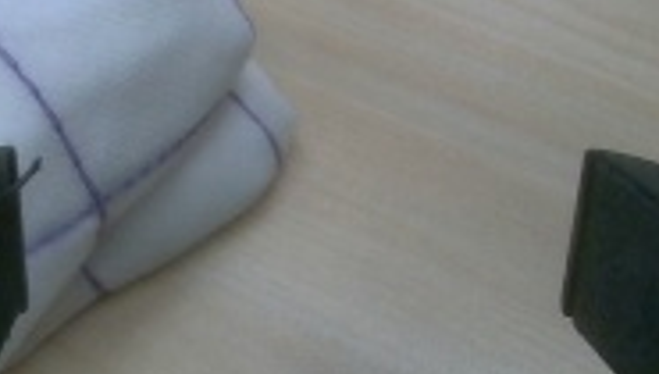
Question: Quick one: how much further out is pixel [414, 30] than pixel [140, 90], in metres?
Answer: roughly 0.051 metres

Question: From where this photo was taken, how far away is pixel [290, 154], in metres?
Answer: roughly 0.171 metres

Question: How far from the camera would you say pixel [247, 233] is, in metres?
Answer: roughly 0.162 metres

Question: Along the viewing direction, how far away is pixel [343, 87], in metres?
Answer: roughly 0.180 metres

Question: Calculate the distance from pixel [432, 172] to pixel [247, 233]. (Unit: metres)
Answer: roughly 0.042 metres

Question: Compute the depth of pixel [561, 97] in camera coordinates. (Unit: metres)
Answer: roughly 0.183 metres

